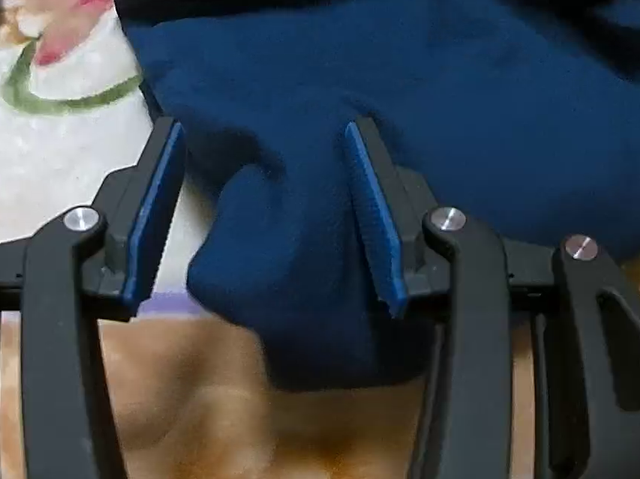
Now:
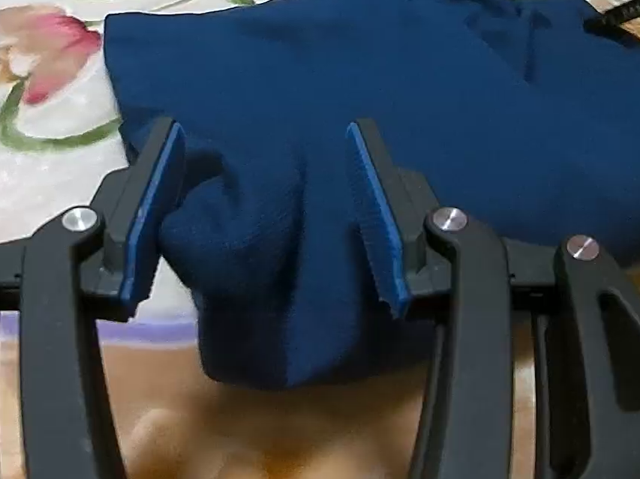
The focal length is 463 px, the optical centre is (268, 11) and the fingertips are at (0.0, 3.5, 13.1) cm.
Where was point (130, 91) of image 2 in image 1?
[148, 46]
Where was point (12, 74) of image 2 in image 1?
[22, 35]
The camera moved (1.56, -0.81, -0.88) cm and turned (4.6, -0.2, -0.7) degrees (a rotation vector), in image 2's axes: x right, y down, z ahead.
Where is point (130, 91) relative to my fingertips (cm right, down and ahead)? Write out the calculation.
Match in image 1: (148, 46)
Lens distortion: too large to triangulate
Depth by eye ≈ 27.8 cm
Right of the camera ≈ -8.7 cm
Down from the camera ≈ 5.0 cm
Offset = (right, down, depth) − fingertips = (-8.7, 5.0, 27.8) − (0.0, 3.5, 13.1) = (-8.7, 1.5, 14.7) cm
If I closed now, would that point be between the fingertips? no
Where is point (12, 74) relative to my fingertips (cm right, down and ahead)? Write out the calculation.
Match in image 1: (22, 35)
Lens distortion: too large to triangulate
Depth by eye ≈ 30.7 cm
Right of the camera ≈ -19.2 cm
Down from the camera ≈ 4.7 cm
Offset = (right, down, depth) − fingertips = (-19.2, 4.7, 30.7) − (0.0, 3.5, 13.1) = (-19.2, 1.2, 17.6) cm
If I closed now, would that point be between the fingertips? no
